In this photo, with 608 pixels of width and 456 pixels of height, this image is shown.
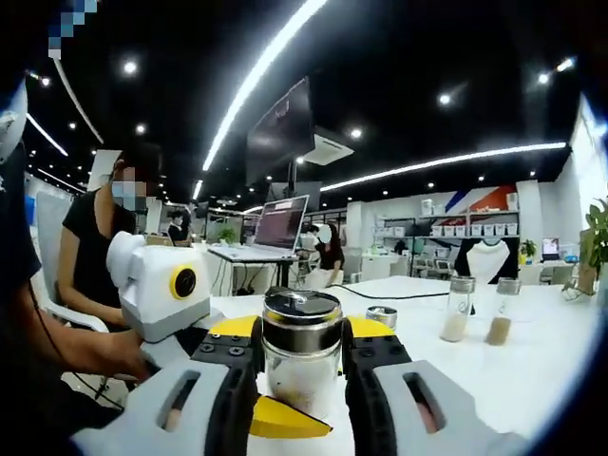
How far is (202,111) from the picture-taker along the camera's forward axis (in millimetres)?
2535

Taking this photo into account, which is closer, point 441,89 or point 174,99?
point 441,89

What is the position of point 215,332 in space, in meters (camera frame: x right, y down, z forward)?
(-0.040, 0.049, 0.079)

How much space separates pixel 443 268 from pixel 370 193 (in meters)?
2.99

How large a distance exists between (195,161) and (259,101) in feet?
9.30

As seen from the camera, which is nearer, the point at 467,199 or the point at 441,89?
the point at 441,89

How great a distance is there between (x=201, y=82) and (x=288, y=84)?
1.18 metres

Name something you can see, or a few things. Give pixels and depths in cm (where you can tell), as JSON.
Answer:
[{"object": "seated person", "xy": [100, 256]}, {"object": "laptop", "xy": [279, 226], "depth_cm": 85.5}, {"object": "small metal lid", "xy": [382, 316], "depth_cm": 22.2}, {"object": "metal cap", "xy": [302, 309], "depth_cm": 9.9}]

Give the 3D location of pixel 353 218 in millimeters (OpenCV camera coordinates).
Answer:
(1508, -285, 5683)

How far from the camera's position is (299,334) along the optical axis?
0.09m

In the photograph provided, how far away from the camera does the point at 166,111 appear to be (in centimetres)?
236.2

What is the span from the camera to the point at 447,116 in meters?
2.08

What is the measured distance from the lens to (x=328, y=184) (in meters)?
5.28

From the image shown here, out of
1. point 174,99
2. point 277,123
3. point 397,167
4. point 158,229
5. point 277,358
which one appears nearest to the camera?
point 277,358

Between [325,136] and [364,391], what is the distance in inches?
125.35

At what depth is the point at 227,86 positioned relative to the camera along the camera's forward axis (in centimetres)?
206.1

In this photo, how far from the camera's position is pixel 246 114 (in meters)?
2.71

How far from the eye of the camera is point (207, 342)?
0.223 ft
